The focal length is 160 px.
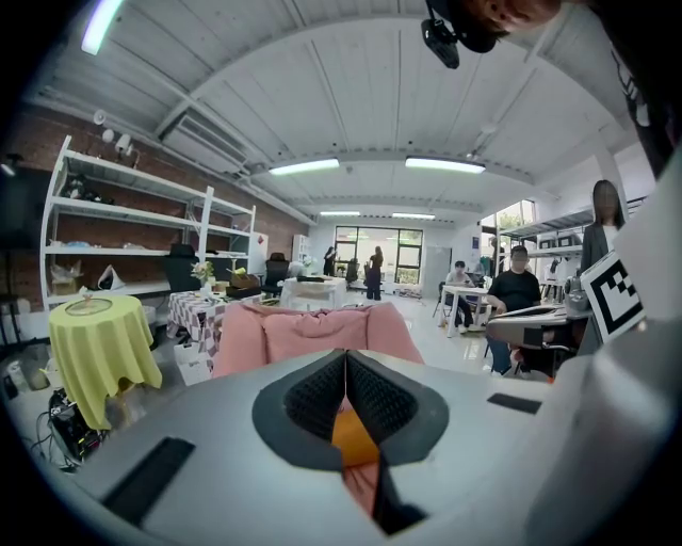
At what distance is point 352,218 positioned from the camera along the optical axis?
499.5 centimetres

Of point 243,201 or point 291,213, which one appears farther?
point 291,213

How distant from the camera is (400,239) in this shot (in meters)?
4.813

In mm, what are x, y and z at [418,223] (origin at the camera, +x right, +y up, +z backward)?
(2332, 1519, -4691)

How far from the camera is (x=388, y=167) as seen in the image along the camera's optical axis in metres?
2.755

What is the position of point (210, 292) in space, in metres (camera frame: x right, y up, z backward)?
(-1.166, -0.183, -1.176)

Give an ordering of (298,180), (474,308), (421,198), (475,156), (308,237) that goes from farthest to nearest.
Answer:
(308,237)
(421,198)
(298,180)
(474,308)
(475,156)

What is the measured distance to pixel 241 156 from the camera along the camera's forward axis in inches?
81.51

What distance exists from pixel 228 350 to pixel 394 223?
5.127 meters

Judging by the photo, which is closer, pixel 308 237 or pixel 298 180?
pixel 298 180

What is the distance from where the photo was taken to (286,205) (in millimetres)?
4121

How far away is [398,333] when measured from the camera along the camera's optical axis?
0.551 metres

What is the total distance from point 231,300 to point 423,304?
453.6 centimetres

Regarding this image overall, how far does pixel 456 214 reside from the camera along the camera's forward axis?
418.7cm

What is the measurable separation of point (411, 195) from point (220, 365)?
15.394ft

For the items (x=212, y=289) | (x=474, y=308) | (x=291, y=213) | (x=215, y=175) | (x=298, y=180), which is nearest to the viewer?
(x=212, y=289)

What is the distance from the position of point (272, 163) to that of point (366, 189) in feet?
7.469

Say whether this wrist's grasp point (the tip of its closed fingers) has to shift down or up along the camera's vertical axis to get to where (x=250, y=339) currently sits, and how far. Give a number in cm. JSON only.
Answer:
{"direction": "down", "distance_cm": 14.1}

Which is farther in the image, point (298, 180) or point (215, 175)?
point (298, 180)

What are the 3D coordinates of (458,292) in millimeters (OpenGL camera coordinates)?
(1731, -315, -2128)

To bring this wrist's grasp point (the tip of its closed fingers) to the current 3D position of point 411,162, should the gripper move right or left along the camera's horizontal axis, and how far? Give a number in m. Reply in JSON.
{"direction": "right", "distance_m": 0.953}

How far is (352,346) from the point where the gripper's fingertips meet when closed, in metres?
0.471

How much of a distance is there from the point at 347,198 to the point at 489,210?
13.611ft

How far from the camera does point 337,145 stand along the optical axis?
86.53 inches

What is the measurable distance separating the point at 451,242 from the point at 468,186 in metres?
2.201

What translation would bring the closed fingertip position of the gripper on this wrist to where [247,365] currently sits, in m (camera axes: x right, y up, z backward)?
(-0.263, -0.195, -0.248)

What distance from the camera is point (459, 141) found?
1.631 metres
